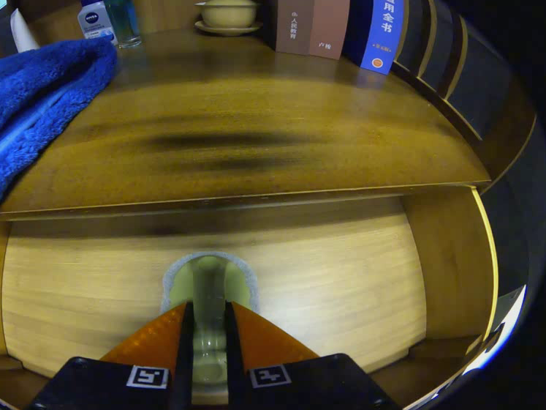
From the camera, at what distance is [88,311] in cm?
14.4

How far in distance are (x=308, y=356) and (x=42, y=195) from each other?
0.157 metres

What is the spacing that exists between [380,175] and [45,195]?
18.1 centimetres

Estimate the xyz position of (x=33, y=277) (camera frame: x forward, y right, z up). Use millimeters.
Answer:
(140, -236, -88)

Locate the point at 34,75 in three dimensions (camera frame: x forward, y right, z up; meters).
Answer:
(0.068, -0.138, 0.100)

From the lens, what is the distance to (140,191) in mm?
95

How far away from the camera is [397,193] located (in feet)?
0.405

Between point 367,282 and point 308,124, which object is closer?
point 308,124

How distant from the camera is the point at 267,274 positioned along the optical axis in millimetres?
192

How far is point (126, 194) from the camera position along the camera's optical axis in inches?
3.65

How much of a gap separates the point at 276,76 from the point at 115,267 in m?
0.229

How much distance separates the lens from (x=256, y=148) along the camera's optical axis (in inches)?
4.63

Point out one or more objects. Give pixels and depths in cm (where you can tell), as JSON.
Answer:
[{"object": "wooden drawer", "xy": [88, 287], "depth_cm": 15.5}, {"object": "saucer", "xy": [228, 31], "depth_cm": 21.1}, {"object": "countertop", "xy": [248, 133], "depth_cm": 12.3}, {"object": "folded blue towel", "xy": [11, 115]}, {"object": "blue-capped clear bottle", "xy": [121, 10]}]

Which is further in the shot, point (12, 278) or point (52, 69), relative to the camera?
point (12, 278)

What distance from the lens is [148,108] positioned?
0.412 feet

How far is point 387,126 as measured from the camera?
15.0cm

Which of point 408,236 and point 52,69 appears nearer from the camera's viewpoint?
point 52,69
